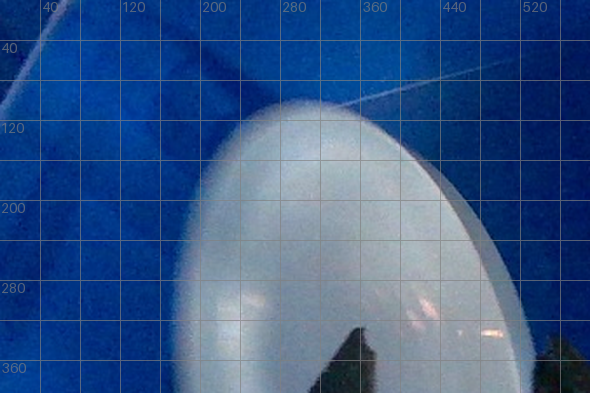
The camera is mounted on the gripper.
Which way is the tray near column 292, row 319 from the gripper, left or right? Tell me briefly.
Left for the tray near column 292, row 319.
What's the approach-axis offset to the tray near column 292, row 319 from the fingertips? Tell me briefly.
Roughly 143 mm.
